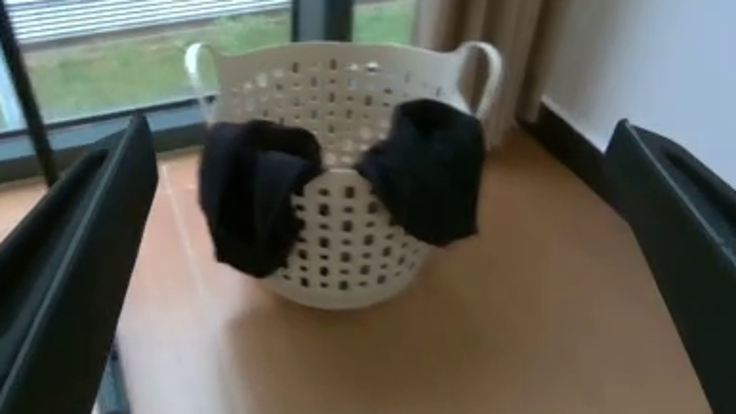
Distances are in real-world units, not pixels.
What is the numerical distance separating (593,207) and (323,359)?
23.90 inches

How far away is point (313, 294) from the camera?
876mm

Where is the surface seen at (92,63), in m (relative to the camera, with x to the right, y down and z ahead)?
(-0.560, -0.291, 1.210)

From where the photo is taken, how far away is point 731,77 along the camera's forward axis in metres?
0.96

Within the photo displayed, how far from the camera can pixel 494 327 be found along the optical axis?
945 millimetres

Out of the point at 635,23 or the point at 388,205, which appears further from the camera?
the point at 635,23

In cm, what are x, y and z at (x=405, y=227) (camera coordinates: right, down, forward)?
(4.4, 2.4, 74.4)

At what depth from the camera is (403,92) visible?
3.308 ft

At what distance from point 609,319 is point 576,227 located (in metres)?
0.20

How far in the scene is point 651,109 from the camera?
1108 millimetres

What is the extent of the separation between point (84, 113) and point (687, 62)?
45.26 inches

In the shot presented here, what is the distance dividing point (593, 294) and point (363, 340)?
1.251 feet

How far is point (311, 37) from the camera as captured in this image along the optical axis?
1232 mm

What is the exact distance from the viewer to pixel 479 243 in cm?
108.0

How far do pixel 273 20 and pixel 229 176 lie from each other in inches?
28.40

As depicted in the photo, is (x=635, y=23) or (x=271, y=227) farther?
(x=635, y=23)

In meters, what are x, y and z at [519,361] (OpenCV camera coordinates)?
(0.214, 0.218, 0.902)

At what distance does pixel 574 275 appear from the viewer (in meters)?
1.03

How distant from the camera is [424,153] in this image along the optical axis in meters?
0.70

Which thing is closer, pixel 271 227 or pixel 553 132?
pixel 271 227
